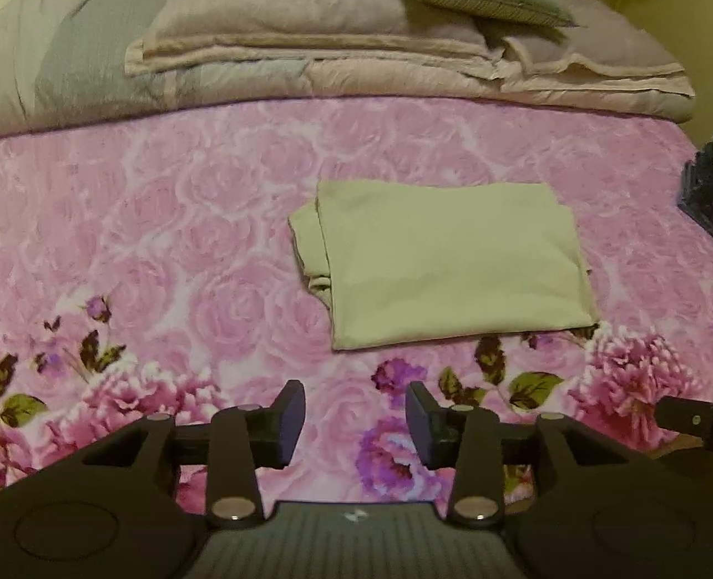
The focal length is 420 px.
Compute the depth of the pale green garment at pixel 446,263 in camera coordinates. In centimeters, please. Depth: 53.5cm.
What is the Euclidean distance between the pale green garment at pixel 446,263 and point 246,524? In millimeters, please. 502mm
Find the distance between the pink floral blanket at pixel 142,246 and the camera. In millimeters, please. Looks like 527mm.
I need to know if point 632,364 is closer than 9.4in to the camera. no
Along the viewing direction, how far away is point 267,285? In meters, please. I'd estimate 0.507m.
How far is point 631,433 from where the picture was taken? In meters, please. Roughly 0.423m.
